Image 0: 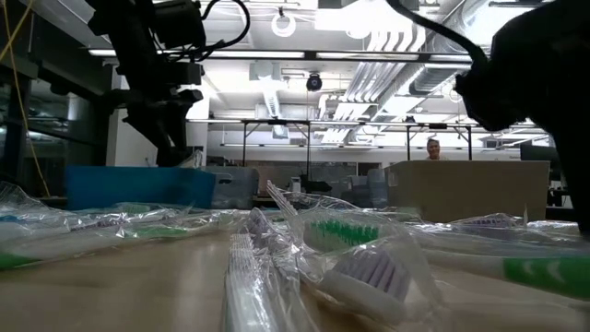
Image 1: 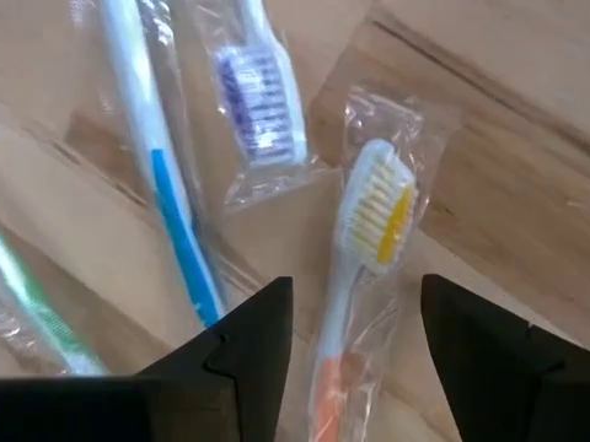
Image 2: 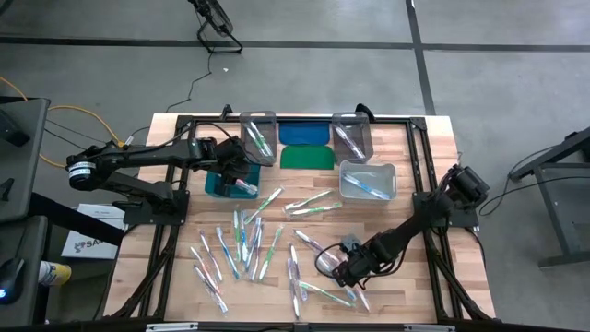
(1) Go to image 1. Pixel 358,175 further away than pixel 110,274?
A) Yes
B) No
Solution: B
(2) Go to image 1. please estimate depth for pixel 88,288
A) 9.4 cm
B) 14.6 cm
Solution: B
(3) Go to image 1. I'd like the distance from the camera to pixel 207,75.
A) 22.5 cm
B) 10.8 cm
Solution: B
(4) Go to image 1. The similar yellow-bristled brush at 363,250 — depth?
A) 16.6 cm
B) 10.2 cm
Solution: B
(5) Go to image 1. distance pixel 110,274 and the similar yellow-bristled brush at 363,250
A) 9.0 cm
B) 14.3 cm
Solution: A
